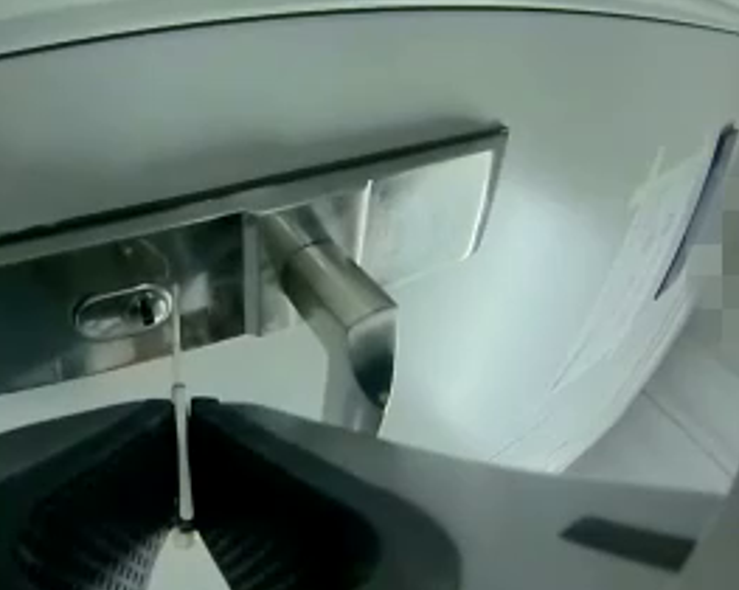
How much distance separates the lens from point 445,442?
1.688 feet

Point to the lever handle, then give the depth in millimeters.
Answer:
(338,318), 143 millimeters

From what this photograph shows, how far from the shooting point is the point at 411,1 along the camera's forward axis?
147 millimetres

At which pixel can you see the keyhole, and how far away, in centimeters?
(122,313), 13.5 centimeters

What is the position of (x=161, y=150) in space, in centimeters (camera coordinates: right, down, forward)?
(-6.4, -4.6, 11.8)

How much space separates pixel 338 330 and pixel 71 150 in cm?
10.3

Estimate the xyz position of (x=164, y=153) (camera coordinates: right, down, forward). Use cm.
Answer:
(-6.3, -4.5, 12.0)

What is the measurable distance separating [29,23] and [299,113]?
97 mm

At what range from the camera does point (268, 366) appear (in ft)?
0.757

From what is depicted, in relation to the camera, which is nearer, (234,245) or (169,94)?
(169,94)

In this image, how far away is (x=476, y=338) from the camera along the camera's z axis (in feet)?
1.234

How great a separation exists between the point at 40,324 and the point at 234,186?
8.7cm

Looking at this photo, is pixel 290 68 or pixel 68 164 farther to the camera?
pixel 290 68

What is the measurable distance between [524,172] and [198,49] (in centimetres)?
21.9

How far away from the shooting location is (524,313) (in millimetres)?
408

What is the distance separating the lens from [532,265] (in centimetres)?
36.0

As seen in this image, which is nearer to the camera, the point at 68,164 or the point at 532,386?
the point at 68,164

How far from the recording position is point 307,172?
159mm

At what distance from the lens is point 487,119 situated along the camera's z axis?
21.6 centimetres

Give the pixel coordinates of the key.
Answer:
(184, 464)
